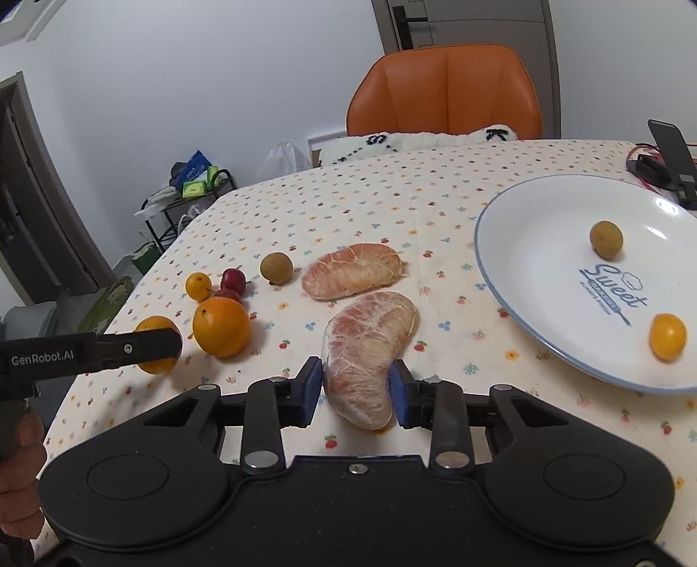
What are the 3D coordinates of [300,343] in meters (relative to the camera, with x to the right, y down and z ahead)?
(-0.037, 0.035, 0.207)

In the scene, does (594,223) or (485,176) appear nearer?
(594,223)

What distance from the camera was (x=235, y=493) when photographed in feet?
0.152

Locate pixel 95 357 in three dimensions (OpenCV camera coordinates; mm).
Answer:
(-125, 33, 115)

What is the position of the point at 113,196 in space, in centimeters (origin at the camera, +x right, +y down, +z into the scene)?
(-183.1, -68.3, 185.5)

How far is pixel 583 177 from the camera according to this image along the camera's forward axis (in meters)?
0.213

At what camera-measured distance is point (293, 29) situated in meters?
1.195

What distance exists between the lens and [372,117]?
72.5 cm

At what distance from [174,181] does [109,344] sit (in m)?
1.896

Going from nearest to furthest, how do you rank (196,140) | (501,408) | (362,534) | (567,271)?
(362,534) < (501,408) < (567,271) < (196,140)

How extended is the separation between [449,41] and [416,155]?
1290mm

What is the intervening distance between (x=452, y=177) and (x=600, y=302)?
232mm

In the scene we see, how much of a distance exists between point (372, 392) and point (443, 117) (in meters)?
0.758

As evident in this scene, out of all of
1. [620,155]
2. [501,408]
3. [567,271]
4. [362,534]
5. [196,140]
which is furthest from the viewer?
[196,140]

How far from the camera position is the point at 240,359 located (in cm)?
20.8

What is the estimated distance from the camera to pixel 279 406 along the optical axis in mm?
95

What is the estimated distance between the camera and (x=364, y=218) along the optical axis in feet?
1.026

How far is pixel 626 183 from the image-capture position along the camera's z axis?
7.62 inches

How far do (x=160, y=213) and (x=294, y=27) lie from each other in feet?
4.659

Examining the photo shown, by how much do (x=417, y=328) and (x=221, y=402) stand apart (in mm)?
132

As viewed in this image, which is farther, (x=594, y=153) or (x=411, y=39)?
(x=411, y=39)

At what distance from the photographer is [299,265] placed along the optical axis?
0.277m

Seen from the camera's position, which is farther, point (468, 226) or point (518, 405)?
point (468, 226)
